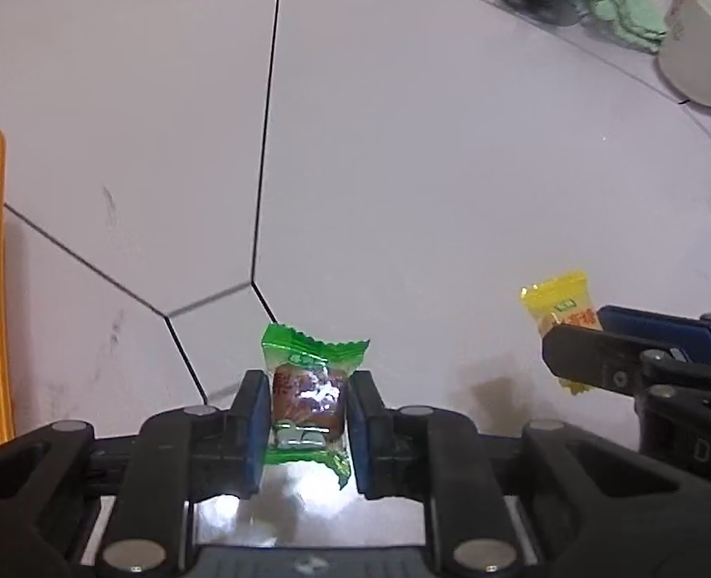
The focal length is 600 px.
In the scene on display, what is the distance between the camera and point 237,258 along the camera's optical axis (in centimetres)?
28.8

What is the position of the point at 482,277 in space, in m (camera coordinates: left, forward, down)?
(-0.067, 0.311, -0.006)

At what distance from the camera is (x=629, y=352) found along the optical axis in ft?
0.57

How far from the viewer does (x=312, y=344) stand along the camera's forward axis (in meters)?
0.16

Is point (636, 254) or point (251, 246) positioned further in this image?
point (636, 254)

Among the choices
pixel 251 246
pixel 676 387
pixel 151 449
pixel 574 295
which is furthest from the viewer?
pixel 251 246

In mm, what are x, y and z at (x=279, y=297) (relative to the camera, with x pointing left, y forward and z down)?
(36, 282, 4)

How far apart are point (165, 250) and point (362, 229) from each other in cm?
10.2

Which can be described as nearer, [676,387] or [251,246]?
[676,387]

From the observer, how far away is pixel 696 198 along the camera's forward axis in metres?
0.38

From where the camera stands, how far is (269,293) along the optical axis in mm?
283

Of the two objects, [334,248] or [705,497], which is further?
[334,248]

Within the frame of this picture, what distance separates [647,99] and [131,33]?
0.40 m

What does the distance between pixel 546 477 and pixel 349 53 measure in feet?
1.18

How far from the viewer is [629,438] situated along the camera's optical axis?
0.28 m

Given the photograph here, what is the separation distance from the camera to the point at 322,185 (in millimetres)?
322

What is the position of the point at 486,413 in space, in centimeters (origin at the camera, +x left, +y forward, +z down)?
(-6.1, 27.1, 5.9)

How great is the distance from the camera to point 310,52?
38.2 cm

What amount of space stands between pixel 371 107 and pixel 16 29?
0.860ft

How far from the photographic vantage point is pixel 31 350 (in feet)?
0.80

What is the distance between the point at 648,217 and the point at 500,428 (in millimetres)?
192

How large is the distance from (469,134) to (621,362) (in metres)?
0.23

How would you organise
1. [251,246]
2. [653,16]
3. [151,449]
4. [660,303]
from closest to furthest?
1. [151,449]
2. [251,246]
3. [660,303]
4. [653,16]
